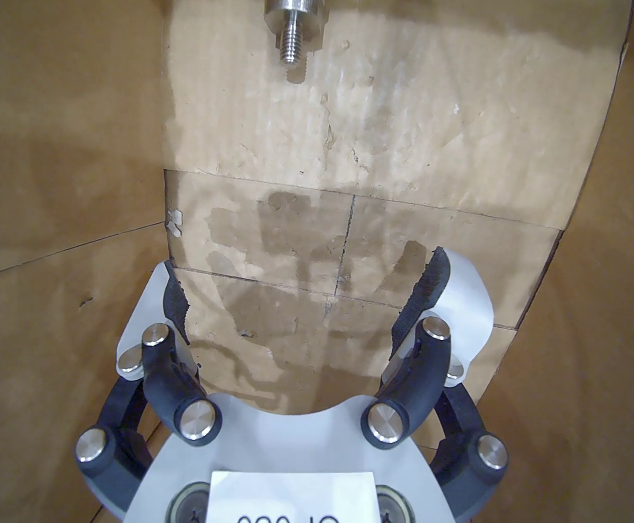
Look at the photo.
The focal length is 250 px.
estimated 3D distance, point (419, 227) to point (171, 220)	46.9 cm.
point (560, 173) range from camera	38.7 cm.
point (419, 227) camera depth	43.9 cm.
